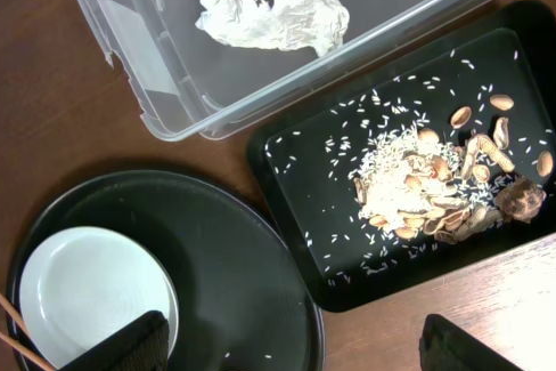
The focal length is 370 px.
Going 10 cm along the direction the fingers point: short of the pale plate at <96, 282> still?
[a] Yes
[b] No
[a] Yes
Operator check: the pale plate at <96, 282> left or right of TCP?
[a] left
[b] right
[a] left
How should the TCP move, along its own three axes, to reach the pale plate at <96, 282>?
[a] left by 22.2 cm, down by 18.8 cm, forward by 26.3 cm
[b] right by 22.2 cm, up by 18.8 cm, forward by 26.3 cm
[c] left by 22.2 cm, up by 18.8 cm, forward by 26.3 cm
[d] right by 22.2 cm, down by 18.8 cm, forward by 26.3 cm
[a] left by 22.2 cm, down by 18.8 cm, forward by 26.3 cm
